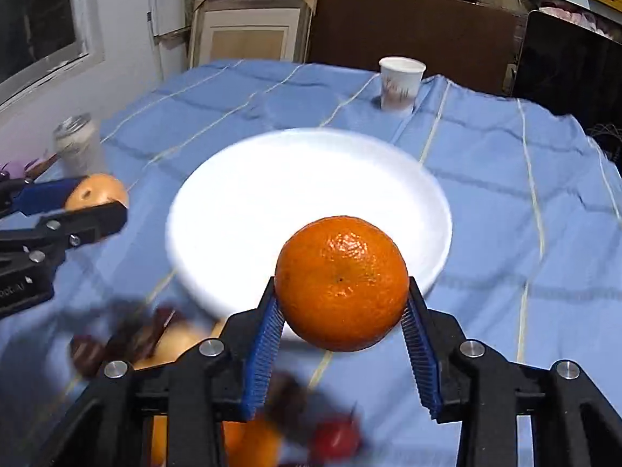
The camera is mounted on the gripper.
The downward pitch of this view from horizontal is 46 deg.
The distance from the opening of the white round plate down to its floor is 30 mm.
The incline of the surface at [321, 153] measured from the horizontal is 32 deg.
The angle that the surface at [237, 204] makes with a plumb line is 83 deg.
